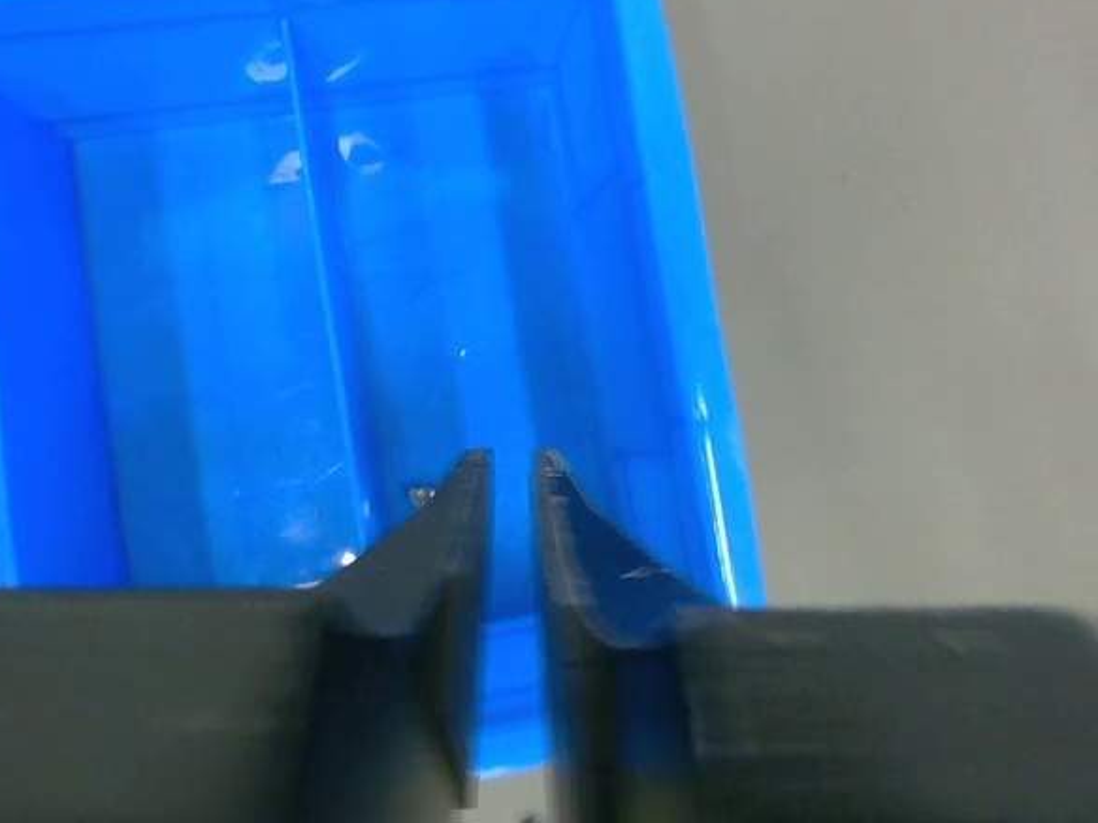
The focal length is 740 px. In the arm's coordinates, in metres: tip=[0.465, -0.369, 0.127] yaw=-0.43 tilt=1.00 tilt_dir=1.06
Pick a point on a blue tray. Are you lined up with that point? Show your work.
Blue tray: at (313, 209)
Going straight down, the gripper lands at: (479, 466)
Offset right in the picture ≈ -0.047 m
Offset up in the picture ≈ 0.066 m
Picture right, in the arm's axes = (cos(yaw), sin(yaw)) = (cos(-0.43), sin(-0.43)) = (0.909, -0.417)
Picture up, in the arm's axes = (-sin(yaw), cos(yaw)) = (0.417, 0.909)
Move = offset right * picture right + offset up * picture up = -0.047 * (0.909, -0.417) + 0.066 * (0.417, 0.909) = (-0.015, 0.080) m
New position = tip + move = (0.465, -0.369) + (-0.015, 0.080) = (0.450, -0.289) m
Distance to move = sqrt((-0.015)^2 + 0.080^2) = 0.081 m
Lined up (within 0.02 m)? 0.081 >= 0.02, so no
